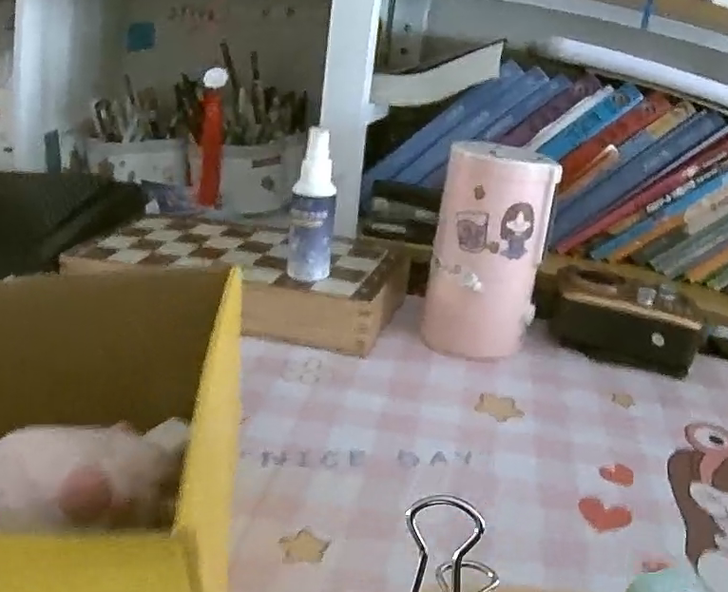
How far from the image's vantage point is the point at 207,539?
0.228 m

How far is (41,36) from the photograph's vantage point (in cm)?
76.1

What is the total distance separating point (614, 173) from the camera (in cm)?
67.7

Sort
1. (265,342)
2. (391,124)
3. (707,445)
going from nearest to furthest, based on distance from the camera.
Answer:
(707,445) < (265,342) < (391,124)

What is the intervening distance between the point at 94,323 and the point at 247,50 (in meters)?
0.643

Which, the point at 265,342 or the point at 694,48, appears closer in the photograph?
the point at 265,342

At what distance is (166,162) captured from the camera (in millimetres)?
853

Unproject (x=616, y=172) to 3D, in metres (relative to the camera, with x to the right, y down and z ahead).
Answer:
(0.247, -0.131, 0.675)

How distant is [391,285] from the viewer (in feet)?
1.927

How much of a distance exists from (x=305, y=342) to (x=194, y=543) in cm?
36.4

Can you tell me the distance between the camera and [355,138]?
64.0 centimetres

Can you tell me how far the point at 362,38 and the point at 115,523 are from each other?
0.473 metres

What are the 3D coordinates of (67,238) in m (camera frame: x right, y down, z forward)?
(-0.276, -0.063, 0.624)

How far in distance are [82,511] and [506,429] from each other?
294 mm

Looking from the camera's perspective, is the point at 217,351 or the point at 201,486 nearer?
the point at 201,486

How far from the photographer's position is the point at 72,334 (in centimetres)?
36.7

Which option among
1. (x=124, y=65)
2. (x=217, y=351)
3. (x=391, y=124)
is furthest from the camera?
(x=124, y=65)

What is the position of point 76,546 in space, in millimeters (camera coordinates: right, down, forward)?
(-79, 64, 172)

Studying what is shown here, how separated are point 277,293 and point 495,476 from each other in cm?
22.4

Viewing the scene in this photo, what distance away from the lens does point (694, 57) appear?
0.696 metres

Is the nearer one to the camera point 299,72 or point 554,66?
point 554,66

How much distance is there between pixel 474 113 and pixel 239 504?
1.546 ft

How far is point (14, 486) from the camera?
255 millimetres
